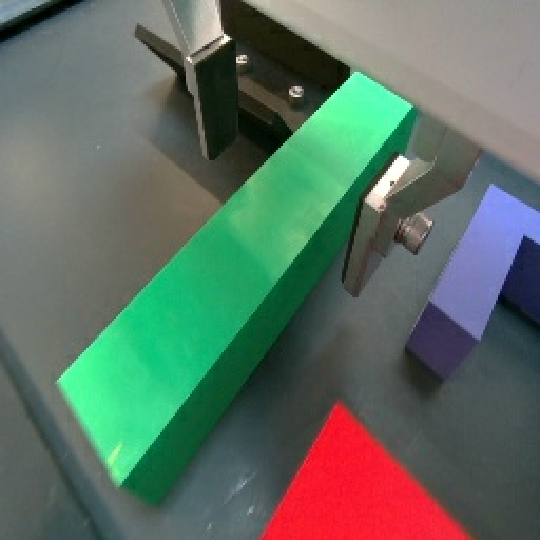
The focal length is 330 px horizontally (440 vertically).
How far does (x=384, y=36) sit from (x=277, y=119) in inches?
4.58

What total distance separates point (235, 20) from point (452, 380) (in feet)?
0.796

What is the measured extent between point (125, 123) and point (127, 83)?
3.9cm

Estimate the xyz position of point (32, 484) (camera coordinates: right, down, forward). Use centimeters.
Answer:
(-8.3, 5.8, 11.8)

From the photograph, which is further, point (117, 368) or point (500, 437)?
point (500, 437)

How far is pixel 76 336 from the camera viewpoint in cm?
15.7

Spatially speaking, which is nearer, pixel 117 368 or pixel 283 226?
pixel 117 368

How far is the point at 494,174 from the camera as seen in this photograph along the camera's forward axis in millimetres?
203

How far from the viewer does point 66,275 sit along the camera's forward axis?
0.173 m

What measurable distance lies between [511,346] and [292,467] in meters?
0.110

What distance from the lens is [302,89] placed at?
223 mm

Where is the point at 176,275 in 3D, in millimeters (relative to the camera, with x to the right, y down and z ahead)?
(-34, 2, 127)

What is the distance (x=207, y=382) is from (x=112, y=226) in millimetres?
110

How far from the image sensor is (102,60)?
269mm

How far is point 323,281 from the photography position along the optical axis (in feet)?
0.554

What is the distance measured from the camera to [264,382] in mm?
146

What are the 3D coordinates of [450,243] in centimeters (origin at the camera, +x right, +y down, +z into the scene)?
(10.2, -1.1, 17.9)

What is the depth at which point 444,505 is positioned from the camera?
0.405 ft

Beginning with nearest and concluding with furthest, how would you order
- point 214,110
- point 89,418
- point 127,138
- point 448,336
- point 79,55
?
1. point 89,418
2. point 448,336
3. point 214,110
4. point 127,138
5. point 79,55

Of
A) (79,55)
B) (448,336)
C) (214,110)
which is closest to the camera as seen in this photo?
(448,336)

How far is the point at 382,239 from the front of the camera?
0.382 ft

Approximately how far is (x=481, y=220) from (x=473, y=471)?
8.0cm

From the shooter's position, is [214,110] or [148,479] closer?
[148,479]
